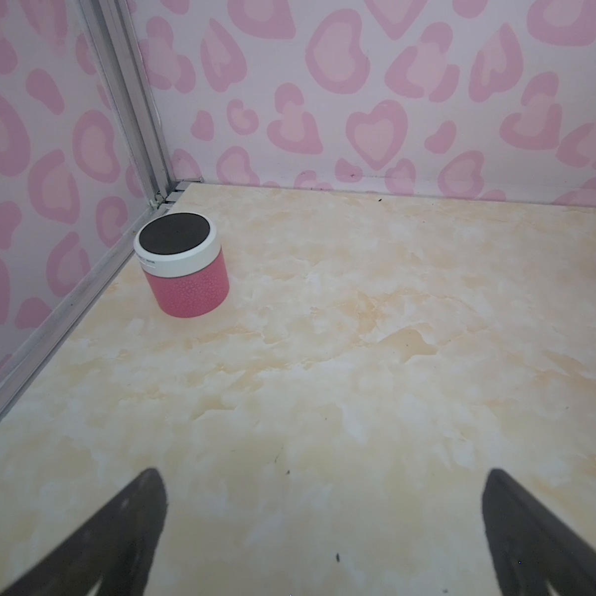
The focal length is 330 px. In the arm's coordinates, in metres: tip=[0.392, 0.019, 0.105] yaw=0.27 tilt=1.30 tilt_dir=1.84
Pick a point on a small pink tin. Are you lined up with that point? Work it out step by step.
Small pink tin: at (178, 249)
Spot straight below the gripper: (313, 574)
Error right in the image ≈ -0.098 m
Error up in the image ≈ 0.166 m
Image right, in the arm's axes = (cos(yaw), sin(yaw)) = (cos(0.27), sin(0.27)) = (0.964, 0.267)
Image up, in the arm's axes = (-sin(yaw), cos(yaw)) = (-0.267, 0.964)
Move = error right × image right + error up × image up = -0.098 × (0.964, 0.267) + 0.166 × (-0.267, 0.964) = (-0.139, 0.134) m
Goal = tip + move = (0.392, 0.019) + (-0.139, 0.134) = (0.253, 0.153) m
Length of the move = √((-0.139)² + 0.134²) = 0.193 m
Lined up (within 0.02 m)? 0.193 ≥ 0.02, so no
